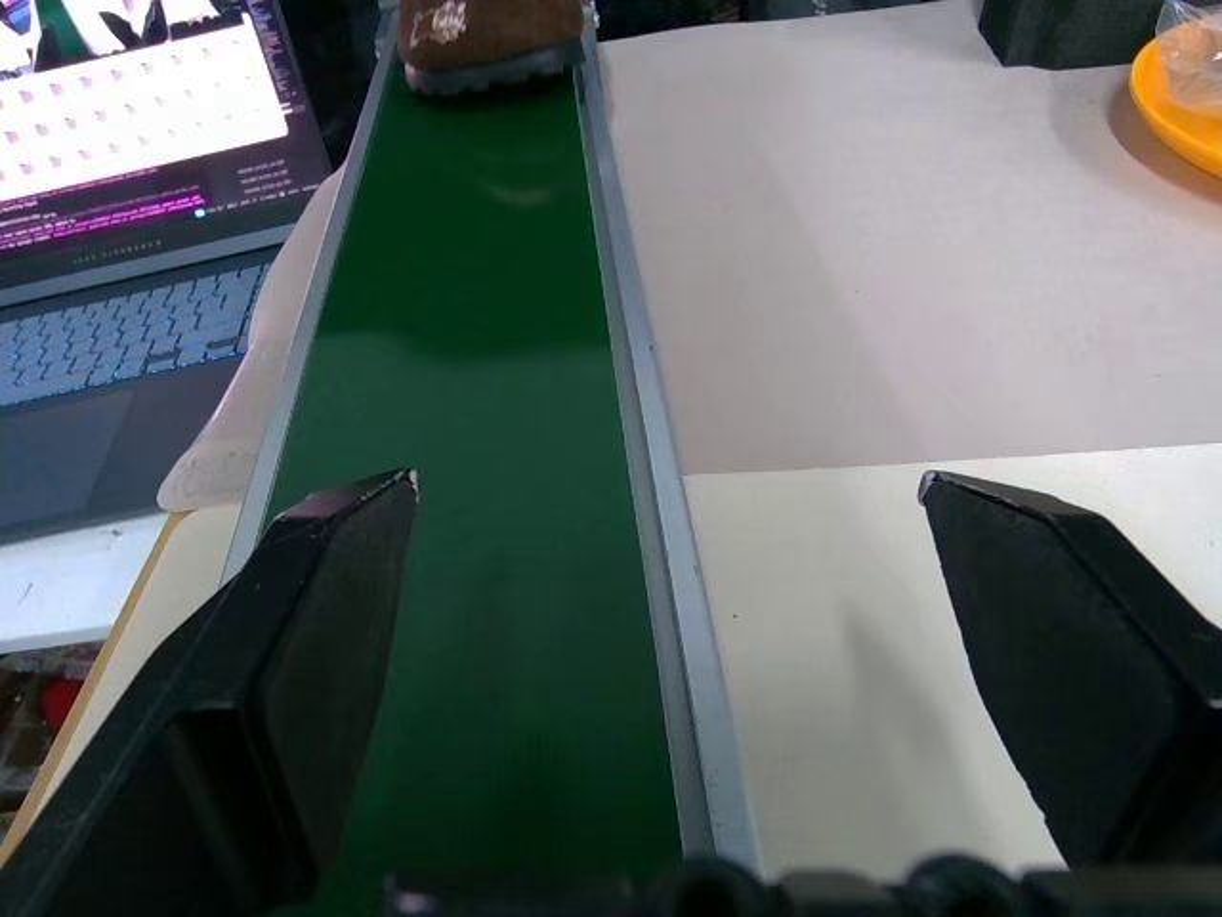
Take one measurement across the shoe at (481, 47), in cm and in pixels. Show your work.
True size ≈ 7.3 cm
Edges: (398, 47), (575, 47)
Apparent size = 575 - 398 = 177 px
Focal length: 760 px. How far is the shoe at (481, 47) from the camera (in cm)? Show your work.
Distance = focal length × true size / apparent size = 760 × 7.3 / 177 = 31.3 cm
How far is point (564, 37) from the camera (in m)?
0.296
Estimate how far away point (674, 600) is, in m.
0.135
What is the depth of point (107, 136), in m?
0.473
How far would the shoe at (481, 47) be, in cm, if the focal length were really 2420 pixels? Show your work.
Distance = focal length × true size / apparent size = 2420 × 7.3 / 177 = 99.8 cm
